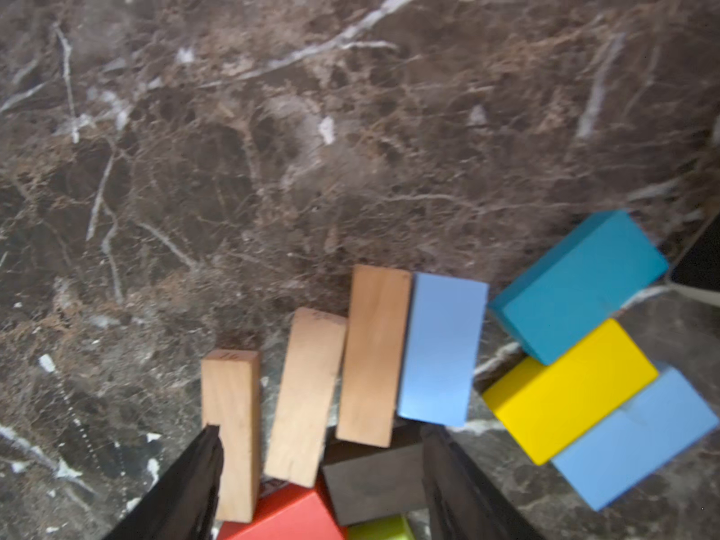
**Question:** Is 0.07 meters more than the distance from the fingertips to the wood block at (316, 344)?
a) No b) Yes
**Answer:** b

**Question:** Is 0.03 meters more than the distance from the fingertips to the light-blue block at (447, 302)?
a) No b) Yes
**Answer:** a

